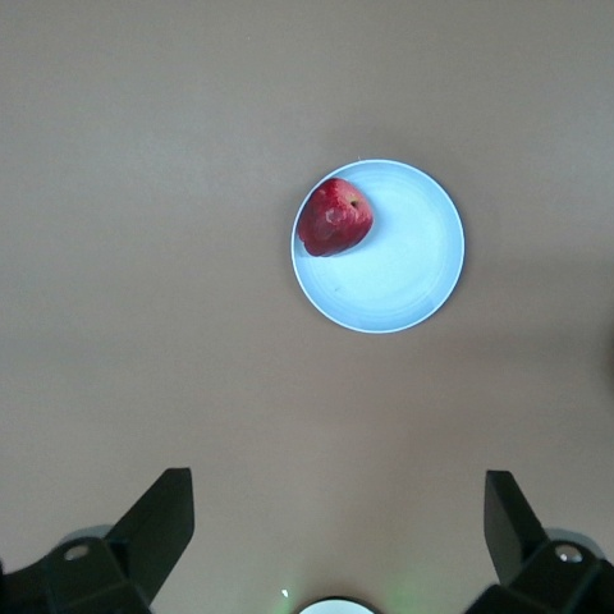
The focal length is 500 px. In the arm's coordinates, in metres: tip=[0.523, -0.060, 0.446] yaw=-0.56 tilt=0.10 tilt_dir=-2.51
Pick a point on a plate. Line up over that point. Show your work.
Plate: pixel (406, 256)
Going straight down, the gripper lands at: (374, 299)
Error right in the image ≈ 0.039 m
Error up in the image ≈ 0.051 m
Image right, in the arm's axes = (cos(yaw), sin(yaw)) = (cos(-0.56), sin(-0.56)) = (0.847, -0.531)
Image up, in the arm's axes = (-sin(yaw), cos(yaw)) = (0.531, 0.847)
Move = error right · image right + error up · image up = 0.039 · (0.847, -0.531) + 0.051 · (0.531, 0.847) = (0.060, 0.022) m
Target = tip + move = (0.523, -0.060) + (0.060, 0.022) = (0.583, -0.038) m
Length of the move = √(0.060² + 0.022²) = 0.064 m
Lined up already (within 0.02 m)? 0.064 ≥ 0.02, so no
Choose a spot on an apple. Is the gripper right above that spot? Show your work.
Apple: pixel (335, 218)
Going straight down, the gripper lands at: (374, 299)
Error right in the image ≈ -0.037 m
Error up in the image ≈ 0.097 m
Image right, in the arm's axes = (cos(yaw), sin(yaw)) = (cos(-0.56), sin(-0.56)) = (0.847, -0.531)
Image up, in the arm's axes = (-sin(yaw), cos(yaw)) = (0.531, 0.847)
Move = error right · image right + error up · image up = -0.037 · (0.847, -0.531) + 0.097 · (0.531, 0.847) = (0.020, 0.102) m
Target = tip + move = (0.523, -0.060) + (0.020, 0.102) = (0.543, 0.042) m
Length of the move = √(0.020² + 0.102²) = 0.104 m
Lined up (within 0.02 m)? 0.104 ≥ 0.02, so no
